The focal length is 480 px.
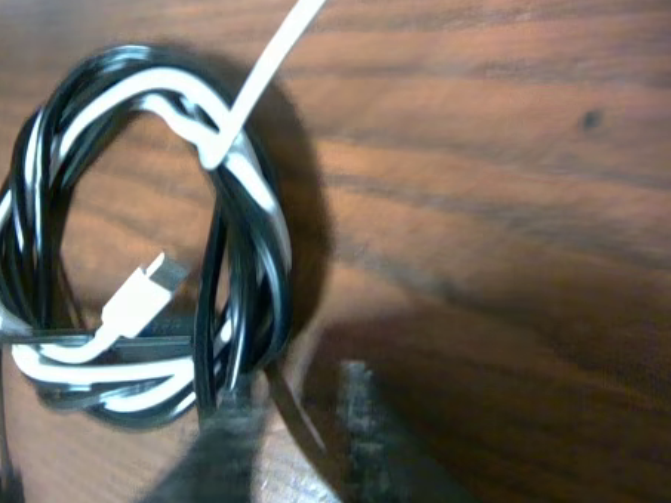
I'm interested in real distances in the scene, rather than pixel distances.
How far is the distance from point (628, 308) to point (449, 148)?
0.045 metres

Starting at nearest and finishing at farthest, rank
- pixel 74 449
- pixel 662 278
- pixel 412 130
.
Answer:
1. pixel 662 278
2. pixel 412 130
3. pixel 74 449

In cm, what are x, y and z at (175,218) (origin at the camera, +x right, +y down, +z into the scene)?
(-4.7, -1.0, 13.6)

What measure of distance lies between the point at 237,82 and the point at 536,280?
9.4 cm

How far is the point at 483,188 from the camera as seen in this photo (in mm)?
101

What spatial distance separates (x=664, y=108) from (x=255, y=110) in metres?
0.090

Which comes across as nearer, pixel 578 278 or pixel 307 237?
pixel 578 278

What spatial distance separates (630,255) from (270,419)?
0.080 metres

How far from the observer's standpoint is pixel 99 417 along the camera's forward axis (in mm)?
129

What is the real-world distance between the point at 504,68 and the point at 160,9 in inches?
4.60

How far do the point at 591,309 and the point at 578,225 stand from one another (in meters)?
0.015

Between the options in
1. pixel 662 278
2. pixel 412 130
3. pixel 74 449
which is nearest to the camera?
pixel 662 278

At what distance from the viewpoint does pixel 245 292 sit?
0.098 metres

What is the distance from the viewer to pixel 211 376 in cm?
10.0

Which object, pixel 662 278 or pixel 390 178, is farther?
pixel 390 178

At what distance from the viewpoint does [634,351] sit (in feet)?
0.279

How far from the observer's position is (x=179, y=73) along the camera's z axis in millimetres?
121

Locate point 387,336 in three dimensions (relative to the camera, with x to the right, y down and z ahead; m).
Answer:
(0.011, 0.018, 0.103)

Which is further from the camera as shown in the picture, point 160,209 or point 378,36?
point 160,209

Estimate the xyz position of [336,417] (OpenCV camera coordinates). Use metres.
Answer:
(0.000, 0.036, 0.105)

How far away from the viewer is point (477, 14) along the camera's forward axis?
10.8cm

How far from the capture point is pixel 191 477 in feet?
0.206

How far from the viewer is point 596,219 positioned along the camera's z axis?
0.091 m
